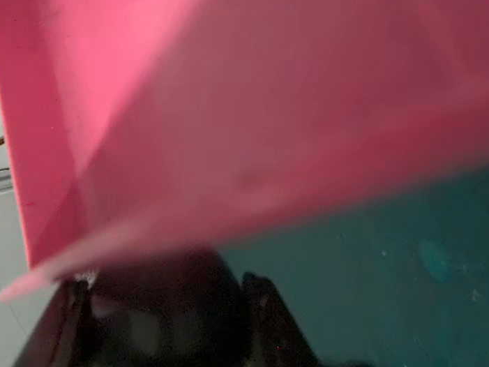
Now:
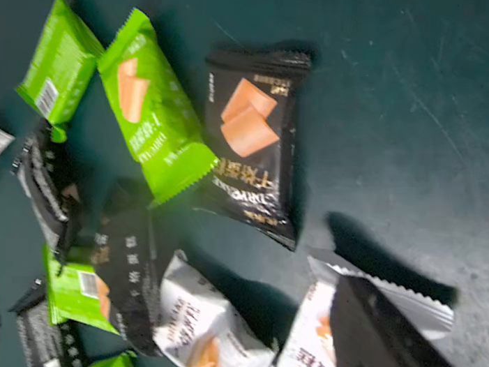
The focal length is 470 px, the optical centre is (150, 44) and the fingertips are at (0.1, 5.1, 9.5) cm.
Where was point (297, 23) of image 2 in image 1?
[356, 346]
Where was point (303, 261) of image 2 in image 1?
out of view
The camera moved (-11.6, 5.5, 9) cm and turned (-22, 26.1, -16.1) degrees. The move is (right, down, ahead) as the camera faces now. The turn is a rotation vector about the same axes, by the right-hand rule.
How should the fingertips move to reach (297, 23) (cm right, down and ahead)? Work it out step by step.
Same point in image 1: (356, 346)
Lens distortion: small
Corrected for the turn = (356, 346) rotated by (22, -26.1, 16.1) degrees = (67, 133)
Parallax in x = 67 - 297 = -230 px
Pixels from centre = 67 - 150 = -83 px
Depth = (focal length * move right - pixels from centre * move ahead) / parallax = (470 * (-11.6) - (-83) * 9) / (-230) = (-5452 - (-747)) / (-230) = -4705 / (-230) = 20.5 cm
Right of the camera = (x - centre x) * depth / focal length = (297 - 150) * 20.5 / 470 = 6.4 cm
Down from the camera = (y - centre y) * depth / focal length = (23 - 44) * 20.5 / 470 = -0.9 cm
Offset = (right, down, depth) - fingertips = (6.4, -0.9, 20.5) - (0.1, 5.1, 9.5) = (6.3, -6.0, 11.0) cm
Is that point where the fingertips would close? no
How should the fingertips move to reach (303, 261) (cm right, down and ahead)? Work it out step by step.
Same point in image 1: out of view, so can't triangulate
Depth ≈ 21.3 cm
Right of the camera ≈ 6.9 cm
Down from the camera ≈ 9.2 cm
Offset = (right, down, depth) - fingertips = (6.9, 9.2, 21.3) - (0.1, 5.1, 9.5) = (6.8, 4.1, 11.8) cm
Is that point where the fingertips would close? no
